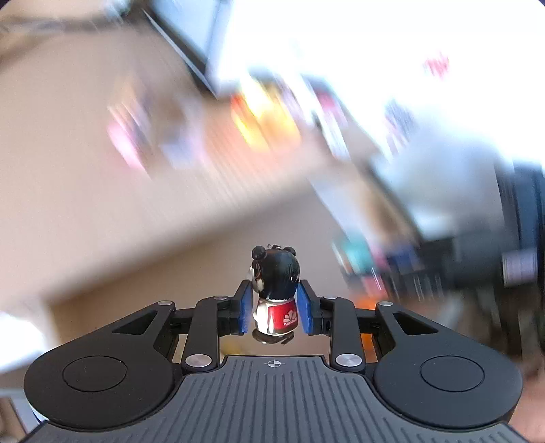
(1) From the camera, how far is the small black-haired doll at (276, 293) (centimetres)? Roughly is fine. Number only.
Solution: 12
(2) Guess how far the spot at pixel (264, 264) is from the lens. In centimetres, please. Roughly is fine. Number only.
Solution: 12
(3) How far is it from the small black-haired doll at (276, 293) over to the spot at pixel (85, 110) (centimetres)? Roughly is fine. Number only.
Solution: 25
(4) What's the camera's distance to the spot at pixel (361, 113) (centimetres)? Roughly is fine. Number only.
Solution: 31
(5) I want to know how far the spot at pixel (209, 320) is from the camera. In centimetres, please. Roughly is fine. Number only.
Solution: 8
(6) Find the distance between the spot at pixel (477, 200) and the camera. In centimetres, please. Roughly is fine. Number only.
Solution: 24
